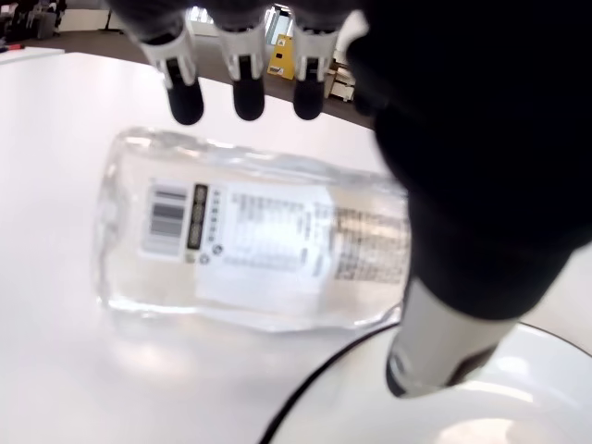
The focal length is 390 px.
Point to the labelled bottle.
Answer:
(249, 241)

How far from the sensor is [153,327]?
120 mm

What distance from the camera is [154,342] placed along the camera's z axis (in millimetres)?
116

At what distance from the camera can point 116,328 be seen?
115mm
